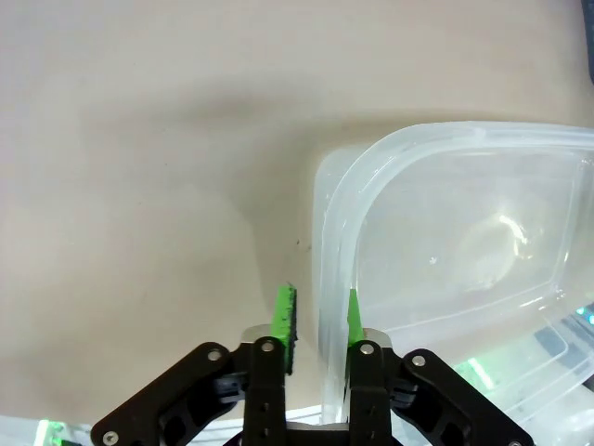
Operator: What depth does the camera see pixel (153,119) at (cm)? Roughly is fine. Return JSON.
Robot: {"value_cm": 16}
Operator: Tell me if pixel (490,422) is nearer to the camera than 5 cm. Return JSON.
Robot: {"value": false}
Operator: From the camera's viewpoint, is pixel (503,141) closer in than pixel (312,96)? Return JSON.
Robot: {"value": false}
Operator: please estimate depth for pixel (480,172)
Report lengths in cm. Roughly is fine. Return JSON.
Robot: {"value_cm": 22}
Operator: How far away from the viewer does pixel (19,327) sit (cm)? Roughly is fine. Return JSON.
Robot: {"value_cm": 18}
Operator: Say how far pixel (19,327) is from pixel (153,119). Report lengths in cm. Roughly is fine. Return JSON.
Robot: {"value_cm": 19}
